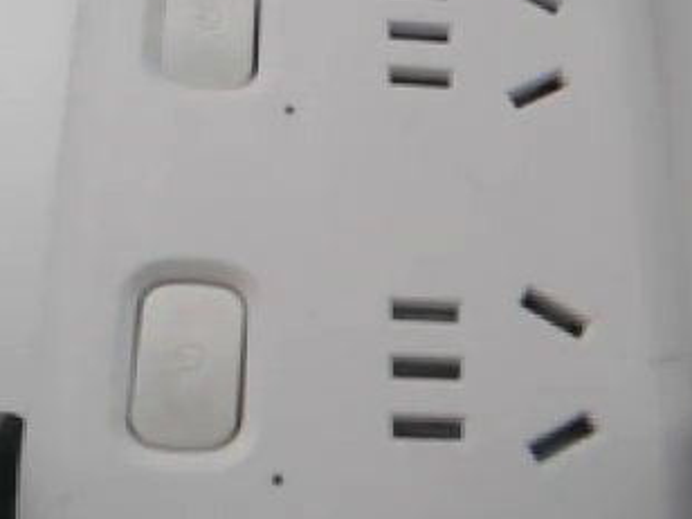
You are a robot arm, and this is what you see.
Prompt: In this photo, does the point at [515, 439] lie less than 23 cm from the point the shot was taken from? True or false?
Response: true

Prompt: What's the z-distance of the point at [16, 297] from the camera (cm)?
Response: 14.1 cm

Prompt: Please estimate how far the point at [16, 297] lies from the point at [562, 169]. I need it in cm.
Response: 7.0 cm

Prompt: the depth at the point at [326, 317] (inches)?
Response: 4.5 in

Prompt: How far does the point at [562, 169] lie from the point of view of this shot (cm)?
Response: 12.3 cm

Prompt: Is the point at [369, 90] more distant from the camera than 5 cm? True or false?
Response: true

